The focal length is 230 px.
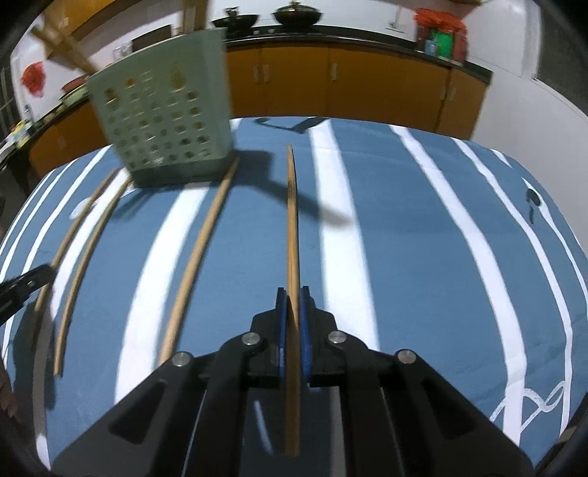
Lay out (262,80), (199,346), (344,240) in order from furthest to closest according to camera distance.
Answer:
(262,80) → (344,240) → (199,346)

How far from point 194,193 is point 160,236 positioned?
0.178 feet

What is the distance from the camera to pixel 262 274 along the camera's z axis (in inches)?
5.57

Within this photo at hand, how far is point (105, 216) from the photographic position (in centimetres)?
17.4

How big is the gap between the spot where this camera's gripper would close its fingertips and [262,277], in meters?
0.026

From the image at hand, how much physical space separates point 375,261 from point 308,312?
7.3 cm

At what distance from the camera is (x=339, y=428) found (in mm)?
82

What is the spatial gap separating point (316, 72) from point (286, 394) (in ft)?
4.498

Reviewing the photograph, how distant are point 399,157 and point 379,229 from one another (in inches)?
5.24

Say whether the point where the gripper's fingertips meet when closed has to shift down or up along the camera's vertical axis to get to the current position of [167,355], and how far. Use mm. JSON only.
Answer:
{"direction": "down", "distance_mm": 31}

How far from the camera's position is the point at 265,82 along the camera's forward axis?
3.463ft

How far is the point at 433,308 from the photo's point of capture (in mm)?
122

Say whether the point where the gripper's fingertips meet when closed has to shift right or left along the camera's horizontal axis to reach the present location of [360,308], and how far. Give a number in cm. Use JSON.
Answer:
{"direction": "right", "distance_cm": 3.9}

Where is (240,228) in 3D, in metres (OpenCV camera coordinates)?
(-0.039, -0.008, 0.166)

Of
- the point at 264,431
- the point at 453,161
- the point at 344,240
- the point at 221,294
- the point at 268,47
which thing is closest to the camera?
the point at 264,431

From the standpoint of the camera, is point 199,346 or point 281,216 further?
point 281,216

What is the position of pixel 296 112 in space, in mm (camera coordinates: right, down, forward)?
(21, -769, 1220)

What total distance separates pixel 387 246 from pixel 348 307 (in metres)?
0.058

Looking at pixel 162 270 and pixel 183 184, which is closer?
pixel 162 270

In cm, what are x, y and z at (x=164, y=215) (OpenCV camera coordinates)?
(-11.4, -2.1, 17.8)

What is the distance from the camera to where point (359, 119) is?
4.043 feet

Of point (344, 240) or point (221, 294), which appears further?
point (344, 240)

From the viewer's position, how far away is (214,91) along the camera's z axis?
142mm

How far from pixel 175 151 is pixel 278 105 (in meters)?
1.229

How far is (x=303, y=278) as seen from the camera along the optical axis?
13.9cm

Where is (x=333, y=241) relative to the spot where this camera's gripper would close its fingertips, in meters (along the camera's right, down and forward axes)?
(0.028, -0.035, 0.029)

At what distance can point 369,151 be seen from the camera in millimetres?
242
